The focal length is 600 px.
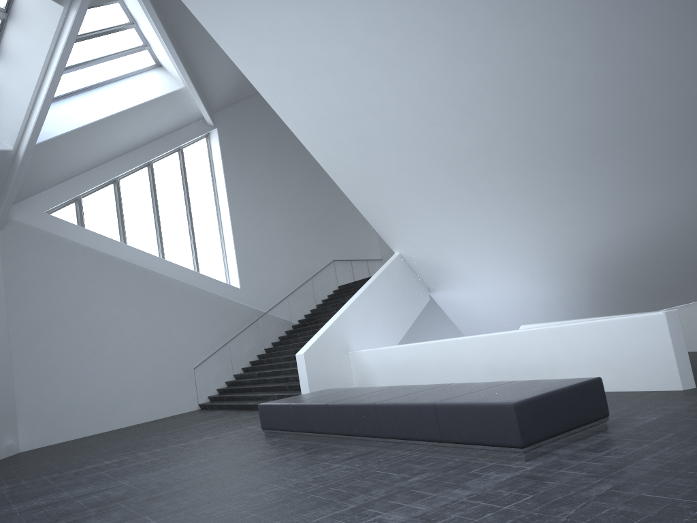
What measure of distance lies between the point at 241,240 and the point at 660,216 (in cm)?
1433

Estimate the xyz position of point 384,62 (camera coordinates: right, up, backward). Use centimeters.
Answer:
(66, 357, -1087)

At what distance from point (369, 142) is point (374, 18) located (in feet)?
12.6

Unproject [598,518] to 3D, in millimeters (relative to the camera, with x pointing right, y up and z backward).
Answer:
(1671, -1717, -4033)

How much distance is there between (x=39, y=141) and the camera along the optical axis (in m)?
14.8

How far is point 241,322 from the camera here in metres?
20.7

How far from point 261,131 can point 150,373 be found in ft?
33.9

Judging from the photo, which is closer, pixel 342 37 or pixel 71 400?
pixel 342 37

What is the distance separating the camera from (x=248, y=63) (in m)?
13.4

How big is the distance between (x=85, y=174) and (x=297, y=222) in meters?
8.56

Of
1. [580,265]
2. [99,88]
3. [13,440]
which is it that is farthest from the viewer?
[99,88]

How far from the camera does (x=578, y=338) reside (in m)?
9.53

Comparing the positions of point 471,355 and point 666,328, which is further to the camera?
point 471,355

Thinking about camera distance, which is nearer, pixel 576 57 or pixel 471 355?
pixel 576 57

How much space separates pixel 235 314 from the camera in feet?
67.5

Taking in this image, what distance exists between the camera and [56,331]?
15937mm

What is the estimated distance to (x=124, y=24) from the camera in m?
15.8

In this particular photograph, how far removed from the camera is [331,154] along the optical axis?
49.6ft

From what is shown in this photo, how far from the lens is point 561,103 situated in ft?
31.0

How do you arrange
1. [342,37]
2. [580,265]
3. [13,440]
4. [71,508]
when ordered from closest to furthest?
[71,508] < [342,37] < [580,265] < [13,440]

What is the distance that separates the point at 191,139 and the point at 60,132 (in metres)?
5.83

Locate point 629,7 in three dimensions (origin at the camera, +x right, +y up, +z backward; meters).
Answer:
(3.45, 3.13, -7.43)

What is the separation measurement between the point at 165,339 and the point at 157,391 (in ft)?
5.12
